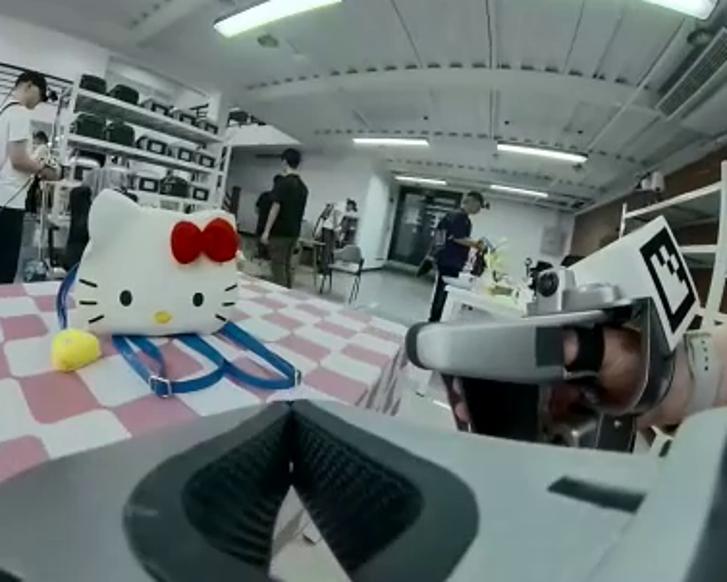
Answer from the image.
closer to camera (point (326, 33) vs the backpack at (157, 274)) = backpack at (157, 274)
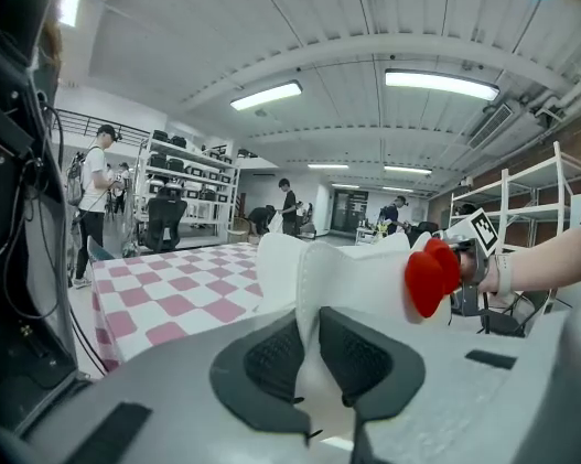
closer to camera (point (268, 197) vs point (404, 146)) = point (404, 146)
